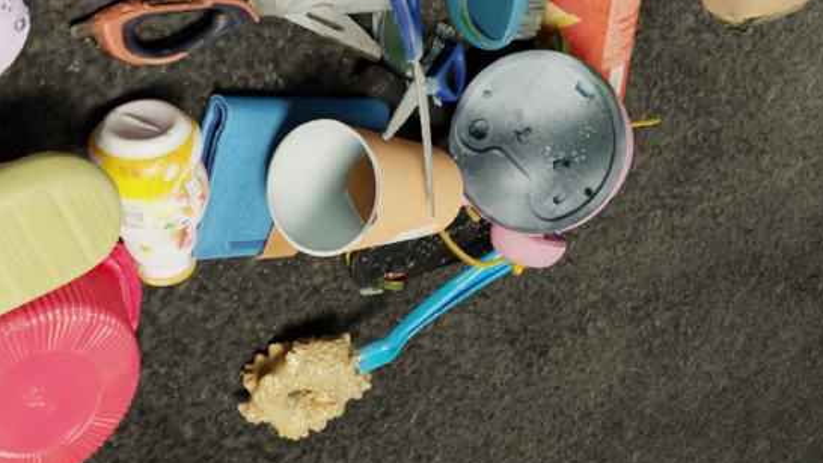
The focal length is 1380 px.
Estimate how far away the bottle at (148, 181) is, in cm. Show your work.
Edge pixels: (123, 103), (189, 276)
True span across the line of sight: about 10.5 cm
Span in the image = sqrt((189 - 123)^2 + (276 - 103)^2) = 185 px
Depth = focal length * true span / span in the image = 1380 * 10.5 / 185 = 78.3 cm
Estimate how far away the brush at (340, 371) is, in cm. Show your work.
Edge pixels: (248, 422), (513, 232)
True span across the line of sight: about 22.8 cm
Span in the image = sqrt((513 - 248)^2 + (422 - 232)^2) = 326 px
Depth = focal length * true span / span in the image = 1380 * 22.8 / 326 = 96.5 cm
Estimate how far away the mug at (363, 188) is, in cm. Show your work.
Edge pixels: (266, 188), (463, 188)
True span across the line of sight: about 12.0 cm
Span in the image = 463 - 266 = 197 px
Depth = focal length * true span / span in the image = 1380 * 12.0 / 197 = 84.1 cm
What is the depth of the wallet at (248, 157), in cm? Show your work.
Edge pixels: (200, 123), (387, 123)
True span across the line of sight: about 11.6 cm
Span in the image = 387 - 200 = 187 px
Depth = focal length * true span / span in the image = 1380 * 11.6 / 187 = 85.6 cm
